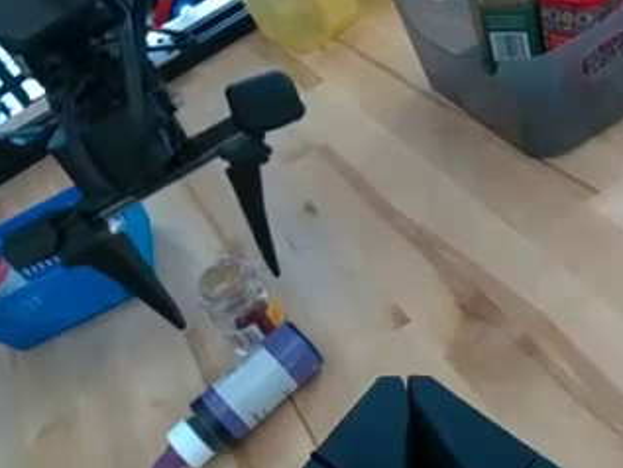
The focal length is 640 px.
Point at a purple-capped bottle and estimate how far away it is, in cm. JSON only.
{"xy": [238, 400], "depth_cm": 35.4}
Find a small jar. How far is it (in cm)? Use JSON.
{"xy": [244, 311], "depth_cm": 38.6}
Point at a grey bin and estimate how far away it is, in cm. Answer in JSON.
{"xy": [553, 97], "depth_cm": 39.5}
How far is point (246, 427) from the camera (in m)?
0.358
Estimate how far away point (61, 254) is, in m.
0.351
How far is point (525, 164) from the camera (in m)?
0.441
